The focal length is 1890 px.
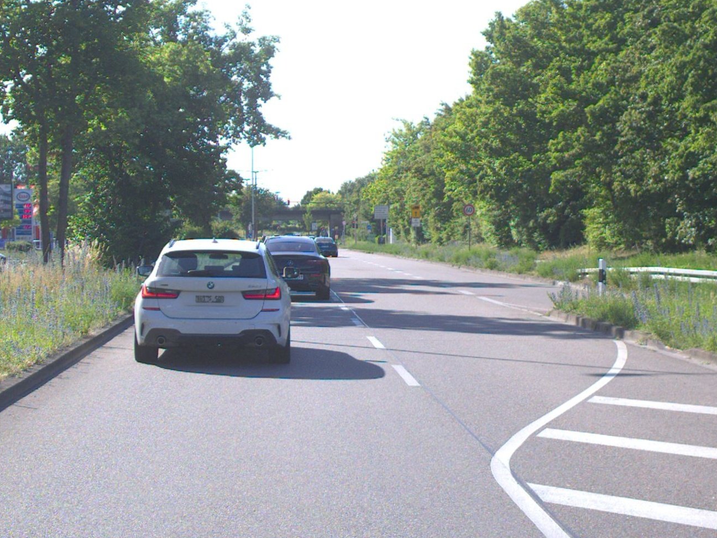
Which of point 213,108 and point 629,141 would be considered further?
point 629,141

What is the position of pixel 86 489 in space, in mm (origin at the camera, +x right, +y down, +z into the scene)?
(-1618, 1298, 11240)

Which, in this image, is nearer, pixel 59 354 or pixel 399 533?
pixel 399 533

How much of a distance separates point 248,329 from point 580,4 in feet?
196

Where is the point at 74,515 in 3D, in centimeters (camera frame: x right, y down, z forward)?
(-154, 133, 1024)

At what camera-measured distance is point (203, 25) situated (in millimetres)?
70787

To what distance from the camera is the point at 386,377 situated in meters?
20.1

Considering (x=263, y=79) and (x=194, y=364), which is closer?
(x=194, y=364)

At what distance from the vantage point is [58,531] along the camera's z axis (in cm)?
962

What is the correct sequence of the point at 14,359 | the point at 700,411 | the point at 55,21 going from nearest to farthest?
the point at 700,411 → the point at 14,359 → the point at 55,21

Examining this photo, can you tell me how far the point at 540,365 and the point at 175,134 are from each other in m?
34.9

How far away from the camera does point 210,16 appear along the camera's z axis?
227 feet

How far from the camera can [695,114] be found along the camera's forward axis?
54377mm

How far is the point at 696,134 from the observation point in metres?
62.8

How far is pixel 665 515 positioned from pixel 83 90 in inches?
1307

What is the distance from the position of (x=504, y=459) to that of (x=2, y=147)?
76.2ft

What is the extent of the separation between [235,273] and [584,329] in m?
10.6

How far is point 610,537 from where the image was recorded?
9.49 m

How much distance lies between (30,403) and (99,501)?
612 centimetres

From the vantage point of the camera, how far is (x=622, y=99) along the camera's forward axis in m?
69.8

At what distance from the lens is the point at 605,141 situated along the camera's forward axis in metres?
70.8

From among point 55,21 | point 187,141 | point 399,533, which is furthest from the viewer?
point 187,141

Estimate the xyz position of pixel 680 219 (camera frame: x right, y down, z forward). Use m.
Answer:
(11.42, -1.75, 67.55)
